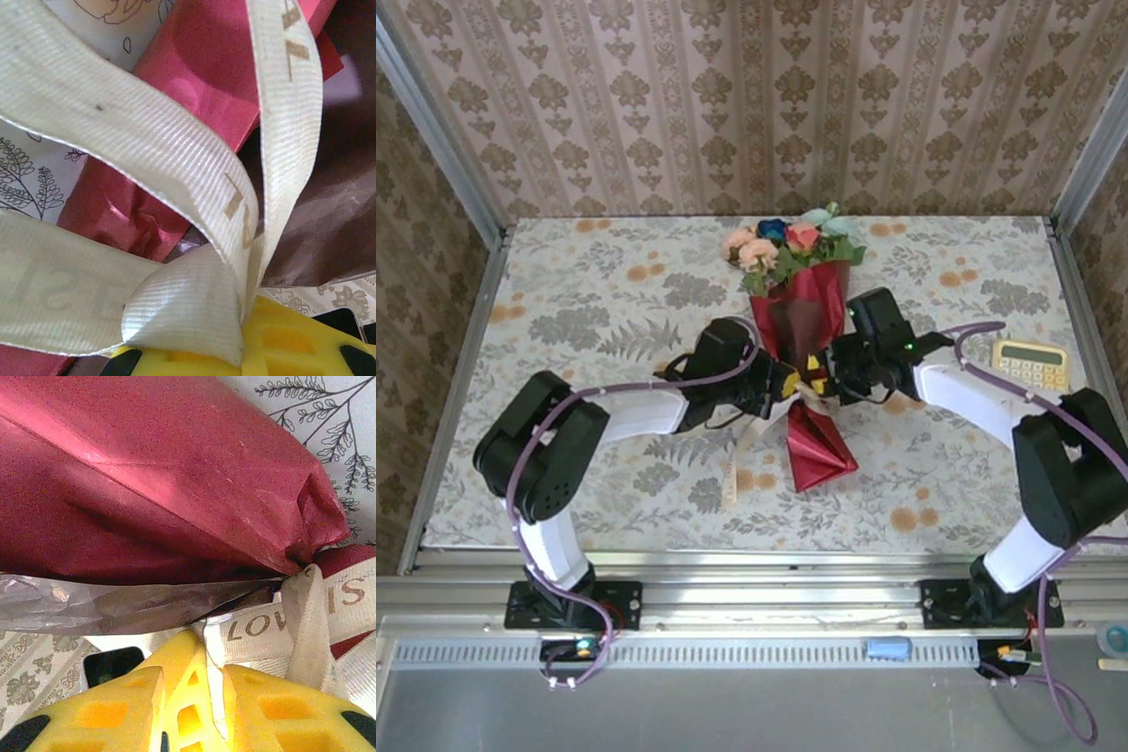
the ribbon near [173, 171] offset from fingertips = 1 cm to the left, 5 cm up, 1 cm back
